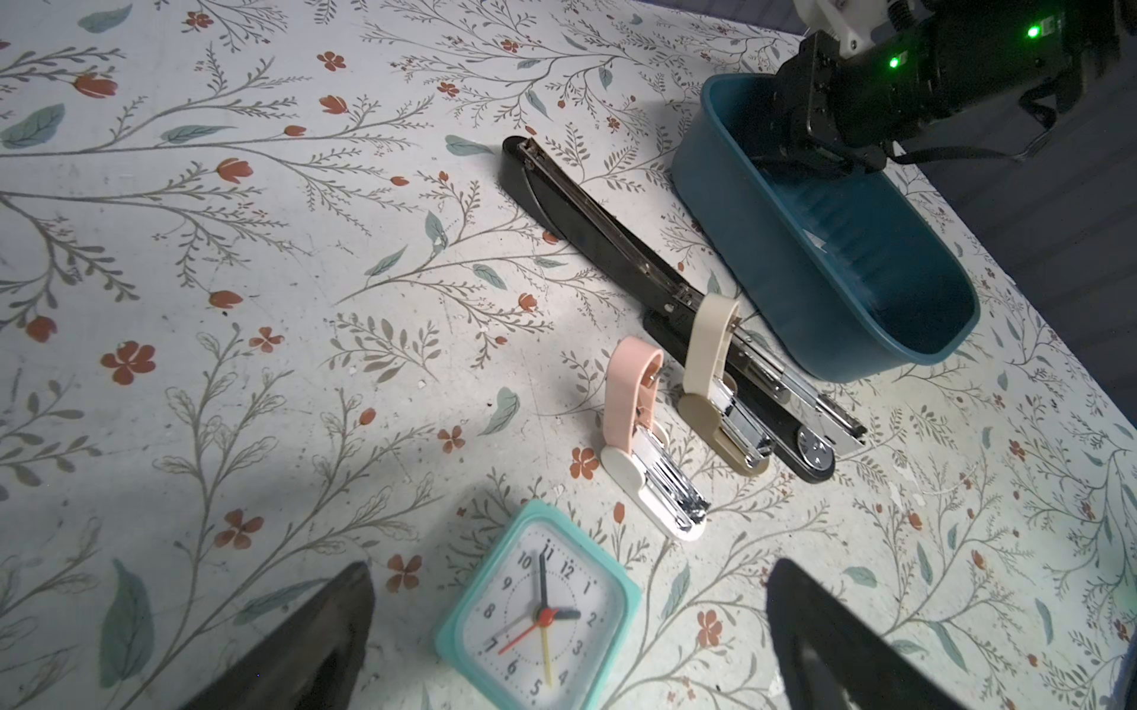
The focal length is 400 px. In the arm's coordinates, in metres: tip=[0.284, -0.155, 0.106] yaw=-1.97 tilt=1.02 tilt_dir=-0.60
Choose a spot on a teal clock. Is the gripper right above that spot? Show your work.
Teal clock: at (535, 629)
Where the gripper would land: (505, 590)
Offset right in the picture ≈ 0.011 m
Offset up in the picture ≈ -0.011 m
Picture right, in the arm's axes = (cos(yaw), sin(yaw)) = (cos(-1.97), sin(-1.97)) = (-0.389, -0.921)
Picture up, in the arm's axes = (-sin(yaw), cos(yaw)) = (0.921, -0.389)
Move = offset right · picture right + offset up · picture up = 0.011 · (-0.389, -0.921) + (-0.011) · (0.921, -0.389) = (-0.014, -0.006) m
Target = tip + move = (0.284, -0.155) + (-0.014, -0.006) = (0.270, -0.161) m
Distance to move = √((-0.014)² + (-0.006)²) = 0.015 m
Lined up (within 0.02 m)? 0.015 < 0.02, so yes
